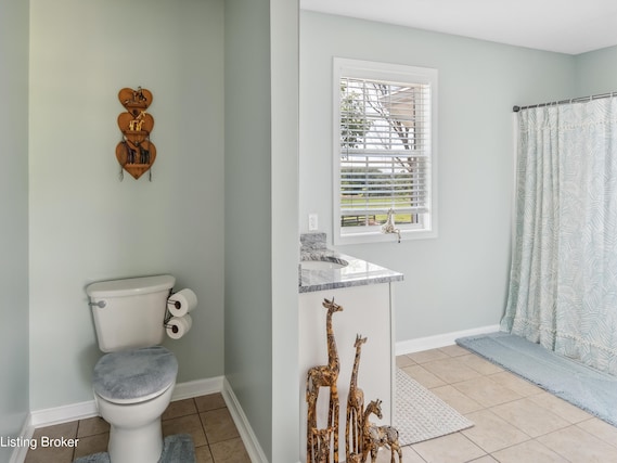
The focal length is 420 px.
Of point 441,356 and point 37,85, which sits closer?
point 37,85

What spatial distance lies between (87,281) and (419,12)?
2740mm

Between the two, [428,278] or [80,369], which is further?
[428,278]

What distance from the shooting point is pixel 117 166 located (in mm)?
2331

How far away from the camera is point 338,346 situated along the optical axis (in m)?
1.95

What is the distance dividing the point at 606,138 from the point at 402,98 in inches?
56.9

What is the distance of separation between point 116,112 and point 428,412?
2.47m

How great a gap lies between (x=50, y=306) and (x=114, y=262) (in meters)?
0.39

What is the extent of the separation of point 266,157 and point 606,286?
106 inches

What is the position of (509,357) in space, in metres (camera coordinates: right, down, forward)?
(1.52, 0.95, 3.17)

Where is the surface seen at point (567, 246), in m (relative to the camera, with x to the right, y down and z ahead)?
(1.99, 0.12, 3.21)

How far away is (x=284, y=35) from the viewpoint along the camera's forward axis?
1.68 m

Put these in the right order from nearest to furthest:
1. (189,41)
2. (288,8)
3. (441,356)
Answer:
(288,8), (189,41), (441,356)

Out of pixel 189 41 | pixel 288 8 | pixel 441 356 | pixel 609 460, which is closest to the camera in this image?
pixel 288 8

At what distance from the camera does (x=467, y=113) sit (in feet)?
11.2

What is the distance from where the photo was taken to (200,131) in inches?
98.2

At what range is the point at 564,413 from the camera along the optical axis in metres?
2.44

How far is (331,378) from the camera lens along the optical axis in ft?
5.74

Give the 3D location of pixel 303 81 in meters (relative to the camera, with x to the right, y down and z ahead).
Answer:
(-0.04, -1.02, 2.84)

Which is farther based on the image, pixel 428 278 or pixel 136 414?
pixel 428 278

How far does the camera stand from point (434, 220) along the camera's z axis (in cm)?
334

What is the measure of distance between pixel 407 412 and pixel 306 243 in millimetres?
1229

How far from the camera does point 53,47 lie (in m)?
2.18
